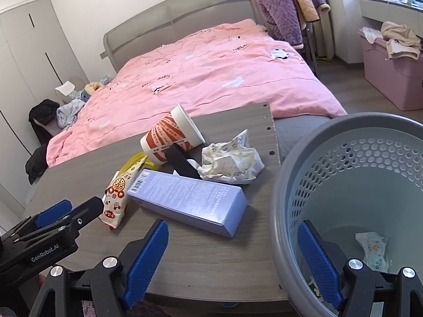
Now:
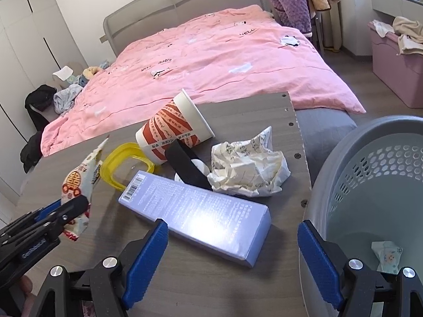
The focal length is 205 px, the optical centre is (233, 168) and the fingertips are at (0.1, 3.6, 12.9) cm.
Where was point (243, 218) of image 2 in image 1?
[222, 196]
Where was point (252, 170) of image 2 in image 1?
[230, 161]
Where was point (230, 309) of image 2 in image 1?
[214, 273]
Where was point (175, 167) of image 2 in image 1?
[173, 165]
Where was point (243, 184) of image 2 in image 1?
[224, 173]
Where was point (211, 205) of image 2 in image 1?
[199, 189]
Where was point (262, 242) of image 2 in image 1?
[240, 218]
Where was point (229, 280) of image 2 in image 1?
[213, 249]
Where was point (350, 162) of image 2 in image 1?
[313, 154]
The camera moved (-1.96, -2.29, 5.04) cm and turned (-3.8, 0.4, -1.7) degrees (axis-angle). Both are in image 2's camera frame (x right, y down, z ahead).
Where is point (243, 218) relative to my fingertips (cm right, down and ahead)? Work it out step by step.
Same point in image 1: (222, 196)
Lens distortion: small
Without the rotation = (222, 196) rotated by (3.8, -0.4, 1.7) degrees = (220, 182)
Parallax in y = 182 - 218 = -36 px
Pixels from centre = 182 - 168 = 14 px
Depth = (focal length * move down - pixels from centre * move ahead) / parallax = (205 * (-2.29) - 14 * 5.04) / (-36) = (-469.45 - 70.56) / (-36) = -540.01 / (-36) = 15.0 cm
Right of the camera = (x - centre x) * depth / focal length = (243 - 233) * 15.0 / 205 = 0.7 cm
Down from the camera = (y - centre y) * depth / focal length = (218 - 168) * 15.0 / 205 = 3.7 cm
From the fingertips = (right, down, depth) - fingertips = (0.7, 3.7, 15.0) - (0.1, 3.6, 12.9) = (0.6, 0.1, 2.1) cm
If I closed now, would that point be between the fingertips? no
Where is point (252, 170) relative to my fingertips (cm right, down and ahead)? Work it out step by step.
Same point in image 1: (230, 161)
Lens distortion: small
Without the rotation = (230, 161) rotated by (3.8, -0.4, 1.7) degrees = (229, 147)
Parallax in x = 229 - 252 = -23 px
Pixels from centre = 229 - 233 = -4 px
Depth = (focal length * move right - pixels from centre * move ahead) / parallax = (205 * (-1.96) - (-4) * 5.04) / (-23) = (-401.8 - (-20.16)) / (-23) = -381.64 / (-23) = 16.6 cm
Right of the camera = (x - centre x) * depth / focal length = (252 - 233) * 16.6 / 205 = 1.5 cm
Down from the camera = (y - centre y) * depth / focal length = (170 - 168) * 16.6 / 205 = 0.2 cm
From the fingertips = (right, down, depth) - fingertips = (1.5, 0.2, 16.6) - (0.1, 3.6, 12.9) = (1.4, -3.4, 3.7) cm
If I closed now, would that point be between the fingertips? no
